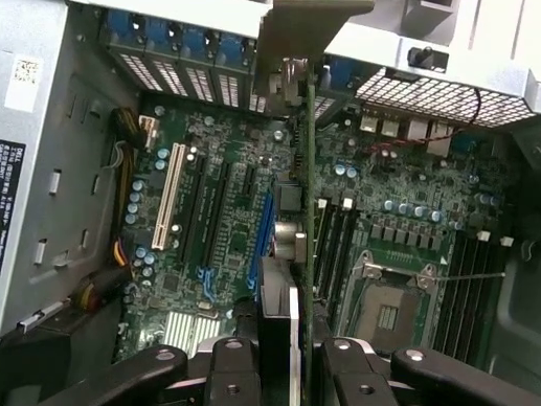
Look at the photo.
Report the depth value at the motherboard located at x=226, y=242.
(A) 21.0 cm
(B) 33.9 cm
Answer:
B
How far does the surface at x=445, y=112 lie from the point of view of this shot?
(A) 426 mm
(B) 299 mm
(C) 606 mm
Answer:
B
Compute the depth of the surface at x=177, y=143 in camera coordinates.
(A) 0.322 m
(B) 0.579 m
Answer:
A
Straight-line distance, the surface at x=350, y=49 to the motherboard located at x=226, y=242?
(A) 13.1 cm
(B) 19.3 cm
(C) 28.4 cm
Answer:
B
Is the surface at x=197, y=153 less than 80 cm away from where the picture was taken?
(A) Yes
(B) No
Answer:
A
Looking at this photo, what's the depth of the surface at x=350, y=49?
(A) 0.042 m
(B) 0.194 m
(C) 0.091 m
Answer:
B
